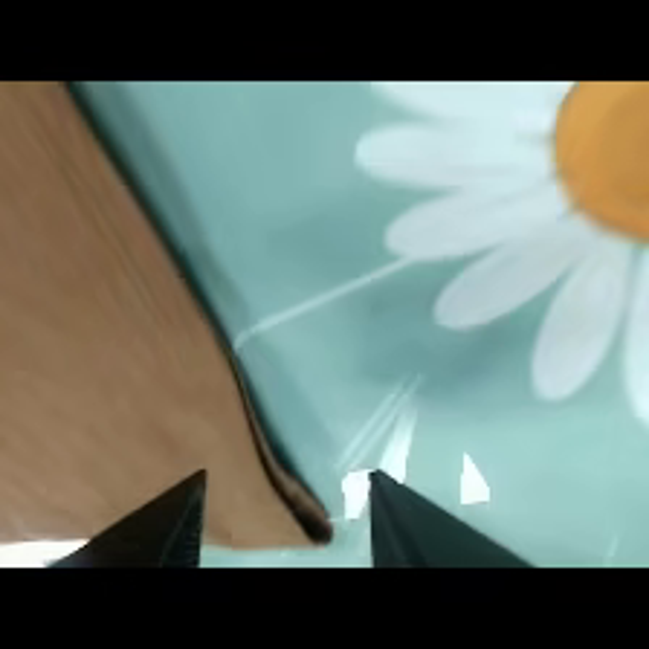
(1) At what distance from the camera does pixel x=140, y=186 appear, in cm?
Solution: Around 20.1 cm
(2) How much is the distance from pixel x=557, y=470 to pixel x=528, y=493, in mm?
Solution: Around 13 mm
